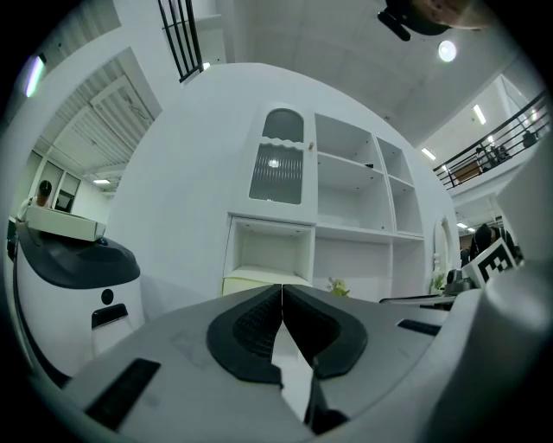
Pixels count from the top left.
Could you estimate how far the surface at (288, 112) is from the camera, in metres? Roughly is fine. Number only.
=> 0.54
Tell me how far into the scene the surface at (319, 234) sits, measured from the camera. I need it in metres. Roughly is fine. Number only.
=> 0.58
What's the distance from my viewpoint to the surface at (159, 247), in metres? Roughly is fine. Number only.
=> 0.57
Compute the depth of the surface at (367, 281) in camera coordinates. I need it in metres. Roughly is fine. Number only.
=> 0.65
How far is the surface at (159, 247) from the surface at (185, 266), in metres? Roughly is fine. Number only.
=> 0.20
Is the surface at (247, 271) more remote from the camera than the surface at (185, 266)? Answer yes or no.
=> no
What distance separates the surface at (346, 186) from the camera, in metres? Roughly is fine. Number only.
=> 0.71
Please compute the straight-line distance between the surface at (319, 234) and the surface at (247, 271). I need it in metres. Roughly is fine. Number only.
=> 0.35
